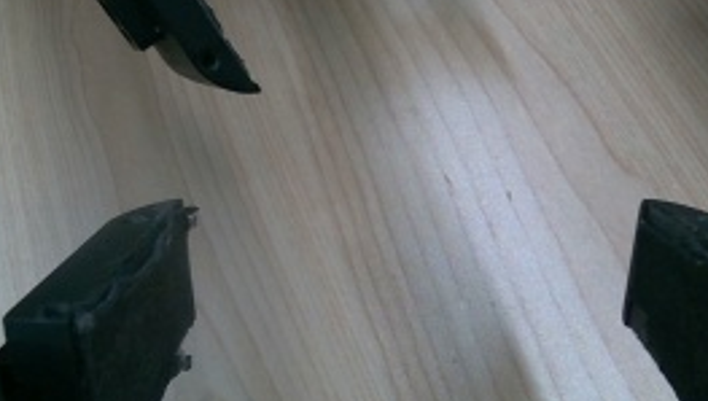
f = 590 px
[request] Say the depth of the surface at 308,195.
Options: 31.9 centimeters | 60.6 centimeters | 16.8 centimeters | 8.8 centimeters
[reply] 16.8 centimeters
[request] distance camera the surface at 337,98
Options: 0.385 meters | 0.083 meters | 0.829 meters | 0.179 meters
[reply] 0.179 meters
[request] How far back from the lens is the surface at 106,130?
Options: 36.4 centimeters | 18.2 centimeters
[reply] 18.2 centimeters
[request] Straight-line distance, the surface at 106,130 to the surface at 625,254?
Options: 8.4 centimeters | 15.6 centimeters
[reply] 15.6 centimeters
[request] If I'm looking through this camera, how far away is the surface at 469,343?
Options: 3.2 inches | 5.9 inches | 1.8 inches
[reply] 5.9 inches
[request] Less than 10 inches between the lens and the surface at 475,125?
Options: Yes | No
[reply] Yes
